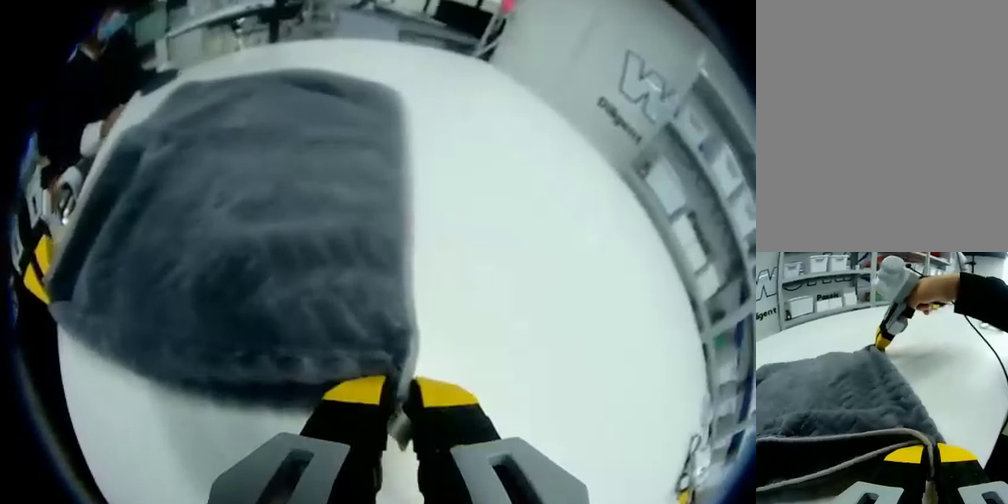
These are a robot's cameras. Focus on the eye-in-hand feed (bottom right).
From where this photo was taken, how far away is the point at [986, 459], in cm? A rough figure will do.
12
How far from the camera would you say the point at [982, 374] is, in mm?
251
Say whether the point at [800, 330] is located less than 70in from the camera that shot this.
yes
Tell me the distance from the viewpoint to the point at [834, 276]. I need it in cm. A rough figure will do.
237
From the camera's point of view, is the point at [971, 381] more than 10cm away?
yes
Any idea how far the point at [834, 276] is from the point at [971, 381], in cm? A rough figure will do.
298
